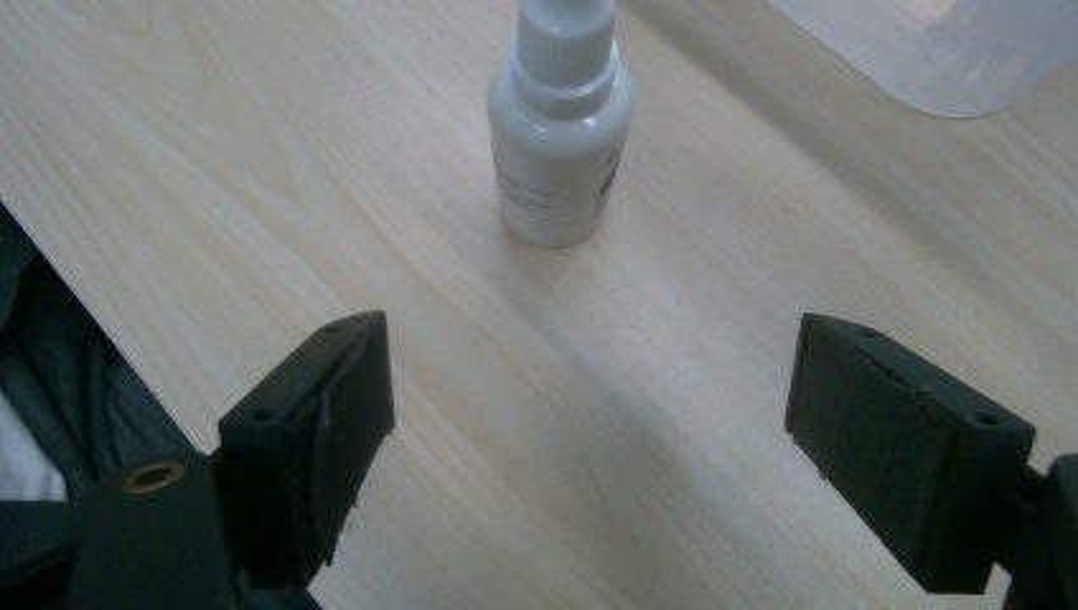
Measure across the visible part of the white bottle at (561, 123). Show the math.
Physical size ≈ 2.8 cm
Edges: (491, 123), (629, 123)
Size in pixels = 629 − 491 = 138 px
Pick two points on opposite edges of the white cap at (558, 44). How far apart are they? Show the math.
Physical size ≈ 1.7 cm
Edges: (517, 44), (614, 44)
Size in pixels = 614 − 517 = 97 px
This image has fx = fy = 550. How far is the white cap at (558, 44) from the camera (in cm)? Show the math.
Depth = focal length × physical size / size in pixels = 550 × 1.7 / 97 = 9.6 cm
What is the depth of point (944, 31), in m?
0.18
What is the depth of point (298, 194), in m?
0.16
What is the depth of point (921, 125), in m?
0.17
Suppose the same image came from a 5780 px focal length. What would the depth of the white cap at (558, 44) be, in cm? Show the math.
Depth = focal length × physical size / size in pixels = 5780 × 1.7 / 97 = 101.3 cm
